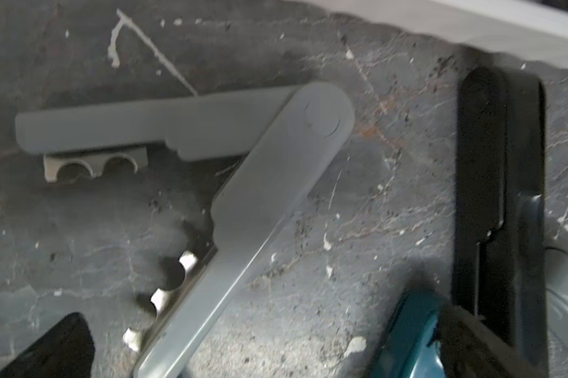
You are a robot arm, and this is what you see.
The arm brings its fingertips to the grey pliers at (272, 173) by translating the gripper 0.2 cm right, 0.5 cm up and 6.9 cm forward.
